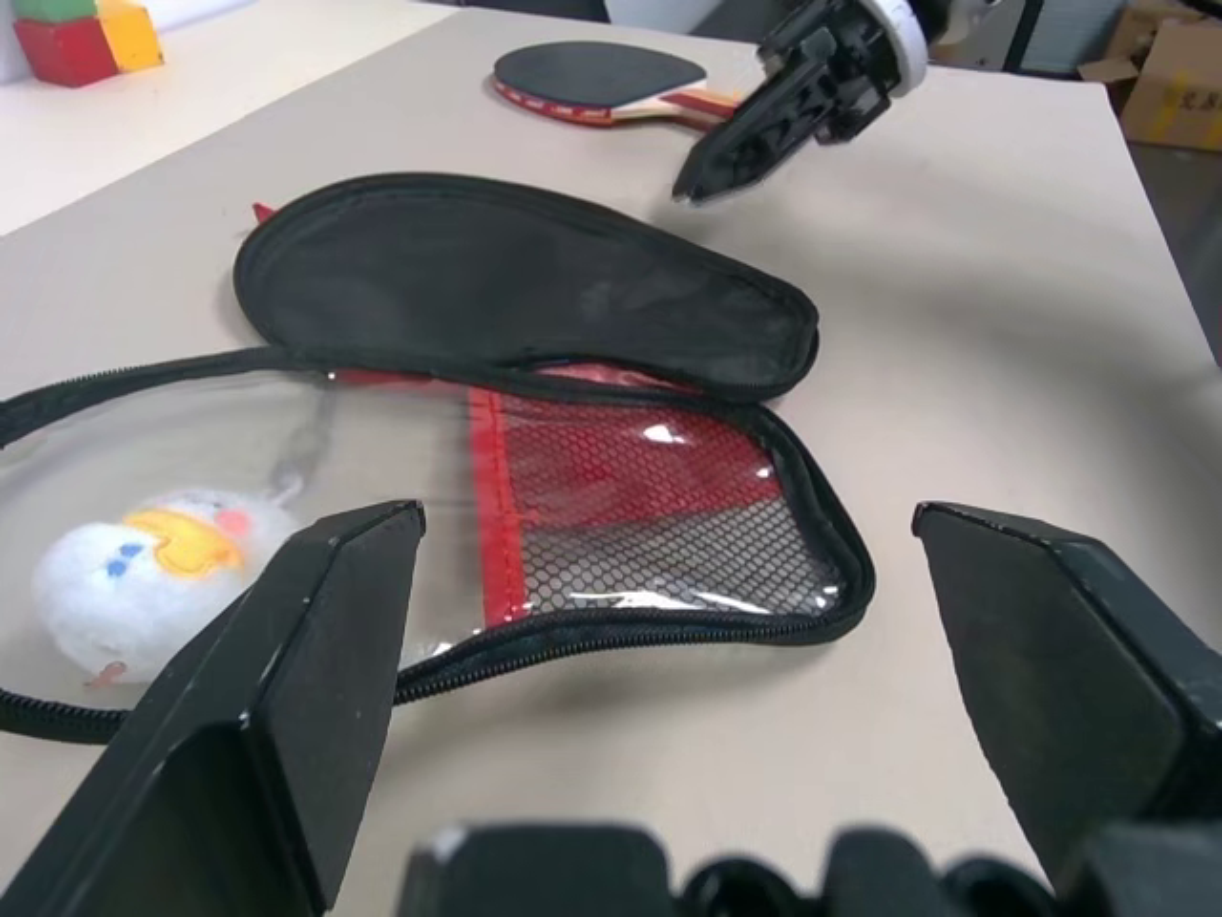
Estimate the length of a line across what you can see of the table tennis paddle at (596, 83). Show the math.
True size: about 16.5 cm
Edge pixels: (493, 82), (703, 85)
Size in pixels = sqrt((703 - 493)^2 + (85 - 82)^2) = 210 px
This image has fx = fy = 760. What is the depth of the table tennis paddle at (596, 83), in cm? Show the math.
Distance from the camera = focal length * true size / size in pixels = 760 * 16.5 / 210 = 59.7 cm
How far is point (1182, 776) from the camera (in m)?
0.059
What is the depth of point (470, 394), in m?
0.286
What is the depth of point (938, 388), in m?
0.316
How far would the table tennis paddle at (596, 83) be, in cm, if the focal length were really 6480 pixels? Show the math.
Distance from the camera = focal length * true size / size in pixels = 6480 * 16.5 / 210 = 509.1 cm
